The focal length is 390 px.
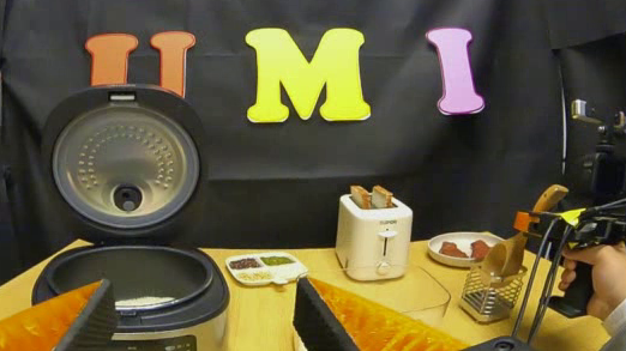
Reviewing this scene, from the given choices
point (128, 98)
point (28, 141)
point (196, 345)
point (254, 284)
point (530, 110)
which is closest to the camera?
point (196, 345)

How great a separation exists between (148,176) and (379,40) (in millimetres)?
804

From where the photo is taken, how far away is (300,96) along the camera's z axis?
99.8 centimetres

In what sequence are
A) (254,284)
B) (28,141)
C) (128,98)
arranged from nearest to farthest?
(128,98) → (254,284) → (28,141)

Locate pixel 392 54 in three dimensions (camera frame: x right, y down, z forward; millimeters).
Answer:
(240, -375, 1025)

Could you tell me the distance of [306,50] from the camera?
3.226ft

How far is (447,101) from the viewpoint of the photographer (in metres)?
1.040

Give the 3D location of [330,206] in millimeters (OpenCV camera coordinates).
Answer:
(50, 98, 1053)

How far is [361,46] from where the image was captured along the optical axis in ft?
3.310

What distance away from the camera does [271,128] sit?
0.995 m

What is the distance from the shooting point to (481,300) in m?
0.564

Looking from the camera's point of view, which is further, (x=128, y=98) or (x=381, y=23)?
(x=381, y=23)

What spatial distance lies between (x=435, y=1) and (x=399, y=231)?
0.783 m

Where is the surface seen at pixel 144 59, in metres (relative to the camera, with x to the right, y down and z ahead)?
(-0.441, -0.348, 0.900)

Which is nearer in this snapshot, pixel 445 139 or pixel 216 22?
pixel 216 22

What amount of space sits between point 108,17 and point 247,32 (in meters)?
0.404

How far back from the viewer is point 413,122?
1047 mm

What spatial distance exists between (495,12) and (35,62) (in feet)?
4.537

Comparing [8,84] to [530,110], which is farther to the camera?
[530,110]

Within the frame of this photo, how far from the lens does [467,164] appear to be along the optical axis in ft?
3.467

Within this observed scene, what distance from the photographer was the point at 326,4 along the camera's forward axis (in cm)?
97.1

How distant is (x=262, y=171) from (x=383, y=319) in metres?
0.897

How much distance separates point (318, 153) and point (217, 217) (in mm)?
329
